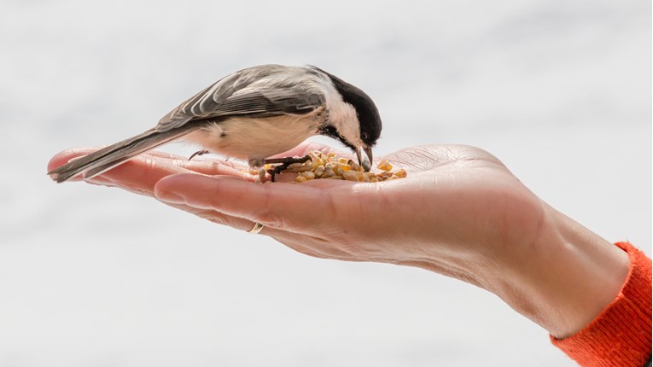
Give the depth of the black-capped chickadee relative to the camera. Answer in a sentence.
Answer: The distance between the lens and the black-capped chickadee is 37.4 centimetres.
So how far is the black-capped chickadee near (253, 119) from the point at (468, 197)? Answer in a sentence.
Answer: The distance from the black-capped chickadee near (253, 119) to the point at (468, 197) is 8.5 centimetres.
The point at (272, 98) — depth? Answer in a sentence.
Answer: Relative to the camera, the point at (272, 98) sits at a depth of 37.7 centimetres.
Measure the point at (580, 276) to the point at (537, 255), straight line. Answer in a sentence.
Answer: A straight line from the point at (580, 276) to the point at (537, 255) would be 1.7 centimetres long.
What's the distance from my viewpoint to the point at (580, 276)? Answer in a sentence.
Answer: In this image, the depth of the point at (580, 276) is roughly 35.1 centimetres.
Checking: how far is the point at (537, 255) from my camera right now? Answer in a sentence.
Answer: The point at (537, 255) sits 35.1 centimetres from the camera.
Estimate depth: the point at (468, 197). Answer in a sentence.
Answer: The camera is separated from the point at (468, 197) by 34.8 centimetres.
